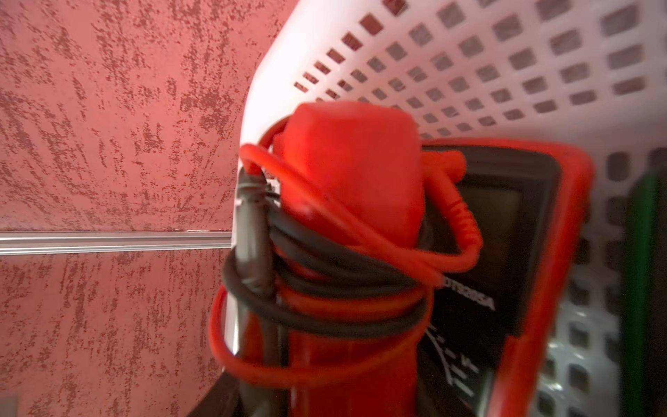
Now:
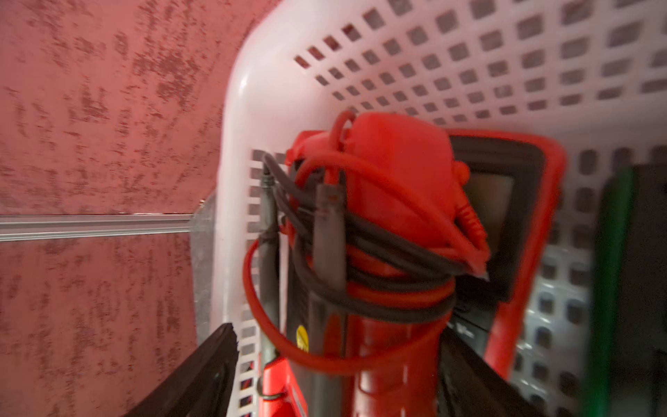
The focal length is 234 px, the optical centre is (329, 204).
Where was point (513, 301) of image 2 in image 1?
[522, 327]
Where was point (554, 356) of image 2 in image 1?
[593, 402]
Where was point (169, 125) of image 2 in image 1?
[211, 151]
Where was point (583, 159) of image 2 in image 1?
[612, 163]
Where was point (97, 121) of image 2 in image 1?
[154, 151]
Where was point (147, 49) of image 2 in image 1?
[191, 89]
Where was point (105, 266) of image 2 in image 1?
[161, 276]
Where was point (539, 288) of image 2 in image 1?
[568, 316]
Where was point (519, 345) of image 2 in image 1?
[547, 385]
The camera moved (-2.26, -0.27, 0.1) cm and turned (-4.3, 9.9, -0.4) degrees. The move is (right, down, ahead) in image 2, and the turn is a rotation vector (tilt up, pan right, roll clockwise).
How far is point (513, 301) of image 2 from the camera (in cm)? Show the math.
Same point in image 1: (522, 327)
Lens distortion: small, but non-square pixels can throw off triangulation
Depth: about 9.6 cm
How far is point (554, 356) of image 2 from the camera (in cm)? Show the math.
Same point in image 1: (593, 402)
Lens distortion: small, but non-square pixels can throw off triangulation
Depth: about 11.1 cm
